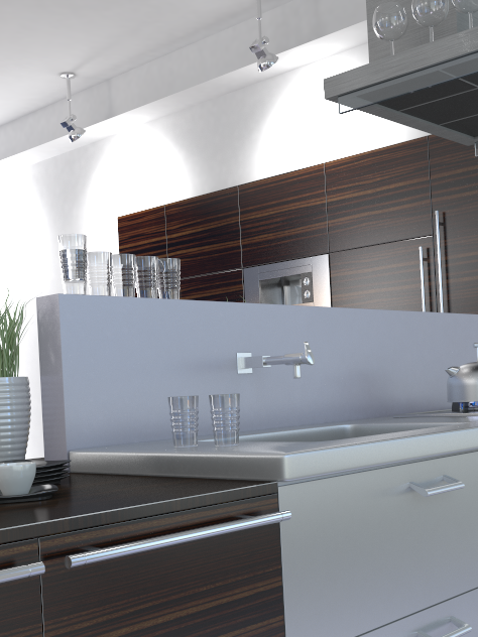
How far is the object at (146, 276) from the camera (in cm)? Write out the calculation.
Edges: (146, 255), (148, 298)
Actual size ≈ 11.8 cm
Apparent size = sqrt((148 - 146)^2 + (298 - 255)^2) = 43 px
Focal length ≈ 890 px
Distance from the camera = focal length * actual size / apparent size = 890 * 11.8 / 43 = 244.2 cm
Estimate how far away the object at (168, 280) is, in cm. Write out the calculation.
Edges: (169, 257), (169, 299)
Actual size ≈ 11.9 cm
Apparent size = 299 - 257 = 42 px
Distance from the camera = focal length * actual size / apparent size = 890 * 11.9 / 42 = 252.2 cm
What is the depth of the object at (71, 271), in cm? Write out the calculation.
Edges: (73, 248), (73, 293)
Actual size ≈ 11.8 cm
Apparent size = 293 - 248 = 45 px
Distance from the camera = focal length * actual size / apparent size = 890 * 11.8 / 45 = 233.4 cm
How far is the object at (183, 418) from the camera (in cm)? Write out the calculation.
Edges: (183, 396), (185, 446)
Actual size ≈ 11.9 cm
Apparent size = sqrt((185 - 183)^2 + (446 - 396)^2) = 50 px
Distance from the camera = focal length * actual size / apparent size = 890 * 11.9 / 50 = 211.8 cm
